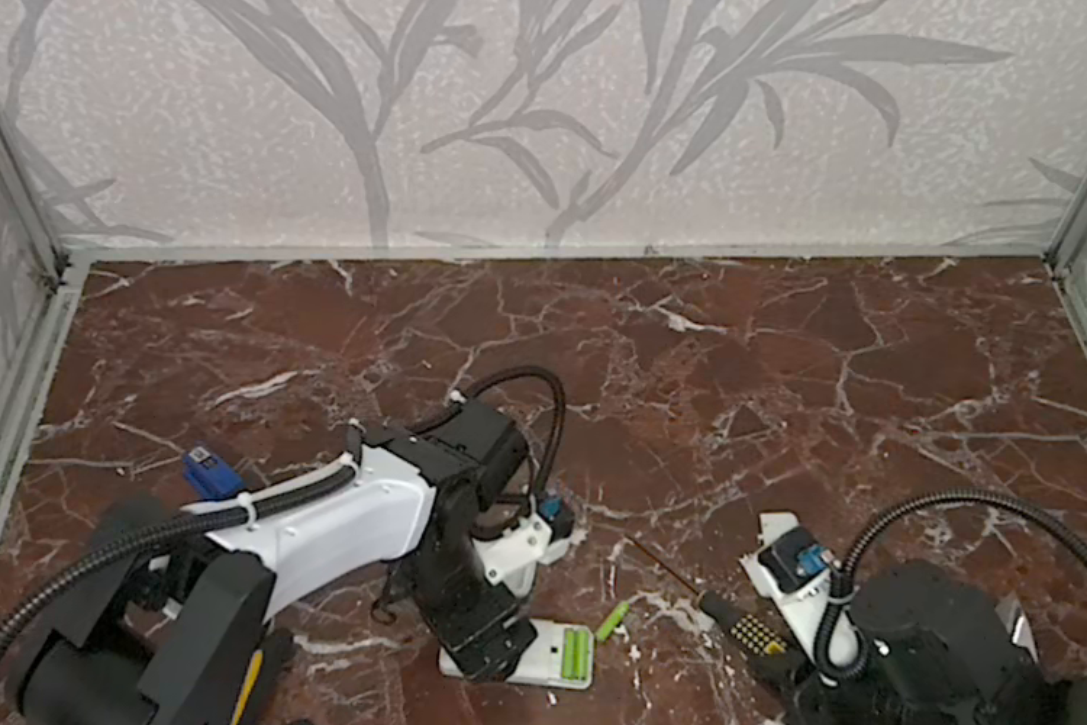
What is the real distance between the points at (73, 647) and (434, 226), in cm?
81.4
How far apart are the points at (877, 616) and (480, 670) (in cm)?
34.3
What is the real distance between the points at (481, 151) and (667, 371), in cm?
31.8
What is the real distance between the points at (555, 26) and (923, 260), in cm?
52.3
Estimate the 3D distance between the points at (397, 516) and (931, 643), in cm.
31.0
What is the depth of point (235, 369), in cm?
114.8
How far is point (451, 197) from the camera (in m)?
1.24
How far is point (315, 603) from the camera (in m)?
0.96
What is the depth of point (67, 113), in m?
1.13
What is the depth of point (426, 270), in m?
1.25
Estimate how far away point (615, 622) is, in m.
0.95
